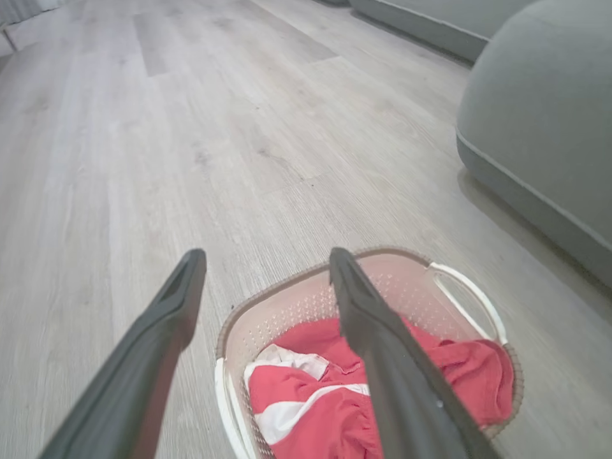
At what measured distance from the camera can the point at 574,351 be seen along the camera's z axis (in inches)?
19.40

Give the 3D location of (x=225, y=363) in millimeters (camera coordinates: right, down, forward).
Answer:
(-96, 158, 364)

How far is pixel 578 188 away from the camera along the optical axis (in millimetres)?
476

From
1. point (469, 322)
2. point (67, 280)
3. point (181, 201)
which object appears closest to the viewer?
point (469, 322)

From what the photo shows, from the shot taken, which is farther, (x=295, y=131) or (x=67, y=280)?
(x=295, y=131)

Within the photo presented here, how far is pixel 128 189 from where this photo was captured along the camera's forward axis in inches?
31.23

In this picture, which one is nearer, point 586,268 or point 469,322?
point 469,322

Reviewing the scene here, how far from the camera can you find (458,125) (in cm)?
64.1

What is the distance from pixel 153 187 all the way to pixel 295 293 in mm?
571

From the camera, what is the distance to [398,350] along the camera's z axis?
7.1 cm

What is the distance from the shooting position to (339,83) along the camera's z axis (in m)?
1.10

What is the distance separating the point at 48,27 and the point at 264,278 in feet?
9.57

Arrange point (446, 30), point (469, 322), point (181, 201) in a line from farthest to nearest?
point (446, 30), point (181, 201), point (469, 322)

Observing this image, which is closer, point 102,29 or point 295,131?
point 295,131

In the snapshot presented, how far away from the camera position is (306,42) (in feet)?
4.53

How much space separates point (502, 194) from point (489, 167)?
62 mm

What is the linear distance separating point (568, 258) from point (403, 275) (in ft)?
1.21

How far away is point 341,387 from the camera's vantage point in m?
0.36

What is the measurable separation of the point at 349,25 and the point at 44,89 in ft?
4.85

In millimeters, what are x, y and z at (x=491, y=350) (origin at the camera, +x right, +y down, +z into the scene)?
(195, 128, 346)

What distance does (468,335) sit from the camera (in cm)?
38.9

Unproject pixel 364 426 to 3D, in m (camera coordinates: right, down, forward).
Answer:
(0.060, 0.208, 0.336)

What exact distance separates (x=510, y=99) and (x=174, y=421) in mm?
725
